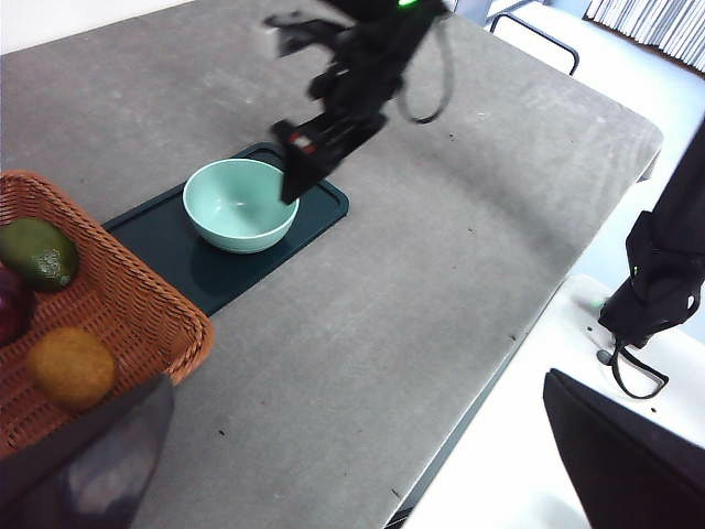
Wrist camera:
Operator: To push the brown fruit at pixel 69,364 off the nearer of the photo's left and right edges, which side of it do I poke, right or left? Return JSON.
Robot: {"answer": "right"}
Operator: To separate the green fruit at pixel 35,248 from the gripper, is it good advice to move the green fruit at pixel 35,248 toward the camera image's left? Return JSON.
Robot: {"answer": "yes"}
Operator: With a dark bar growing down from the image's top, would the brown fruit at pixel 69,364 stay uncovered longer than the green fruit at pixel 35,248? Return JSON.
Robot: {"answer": "yes"}
